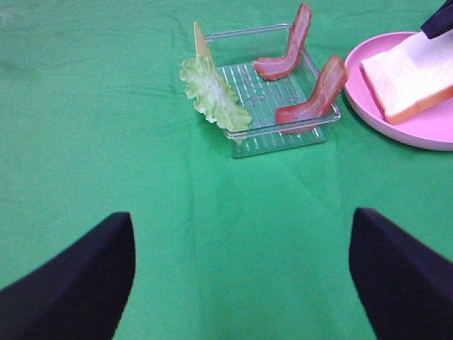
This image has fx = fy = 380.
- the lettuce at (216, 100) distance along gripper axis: 31.9 centimeters
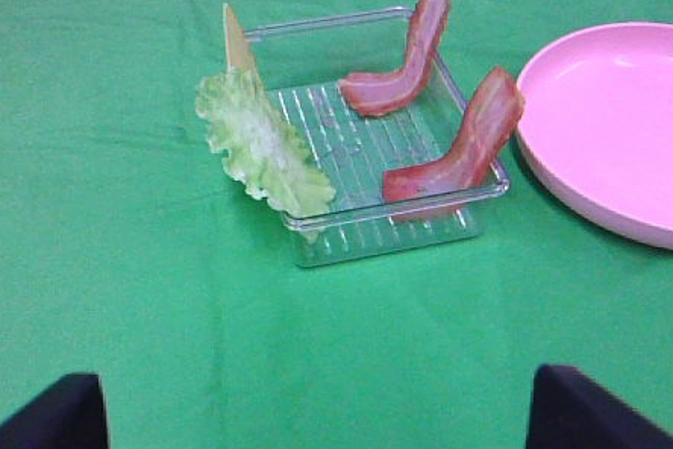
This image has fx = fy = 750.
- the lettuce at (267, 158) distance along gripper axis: 31.3 centimeters
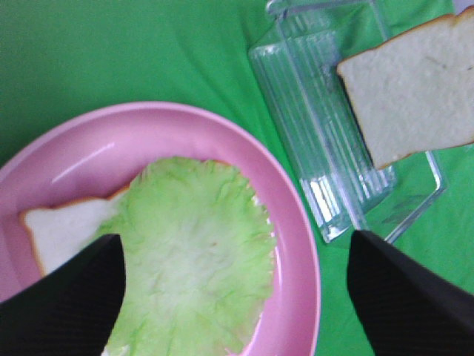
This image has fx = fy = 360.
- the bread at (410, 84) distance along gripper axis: 21.1 centimeters
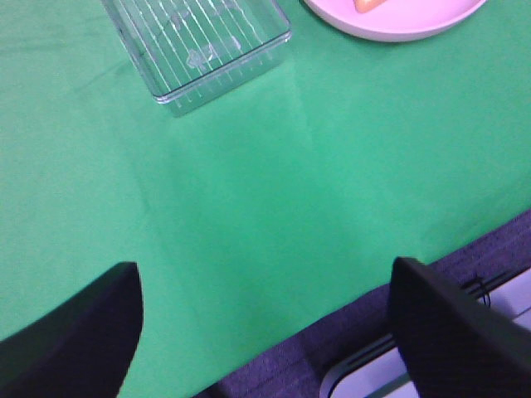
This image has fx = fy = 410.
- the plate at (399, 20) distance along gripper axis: 32.4 centimeters
